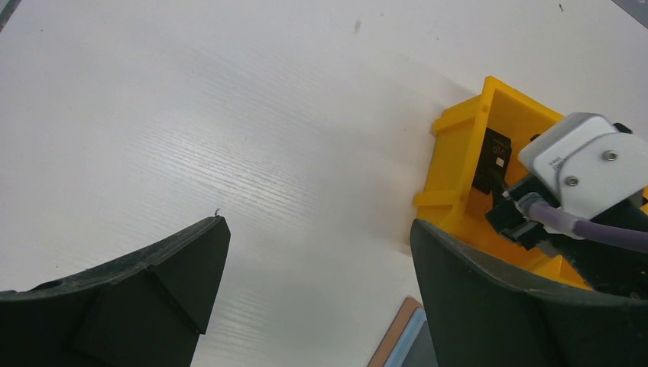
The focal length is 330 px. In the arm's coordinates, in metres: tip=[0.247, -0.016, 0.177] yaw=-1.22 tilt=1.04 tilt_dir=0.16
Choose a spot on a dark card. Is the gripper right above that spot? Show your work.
Dark card: pixel (493, 159)
Going straight down, the gripper lands at: (269, 224)
Error right in the image ≈ 0.260 m
Error up in the image ≈ 0.079 m
Image right, in the arm's axes = (cos(yaw), sin(yaw)) = (cos(-1.22), sin(-1.22)) = (0.344, -0.939)
Image up, in the arm's axes = (-sin(yaw), cos(yaw)) = (0.939, 0.344)
Move = error right × image right + error up × image up = 0.260 × (0.344, -0.939) + 0.079 × (0.939, 0.344) = (0.164, -0.217) m
Target = tip + move = (0.247, -0.016) + (0.164, -0.217) = (0.411, -0.233) m
Length of the move = √(0.164² + (-0.217)²) = 0.272 m
Lined up (within 0.02 m)? 0.272 ≥ 0.02, so no
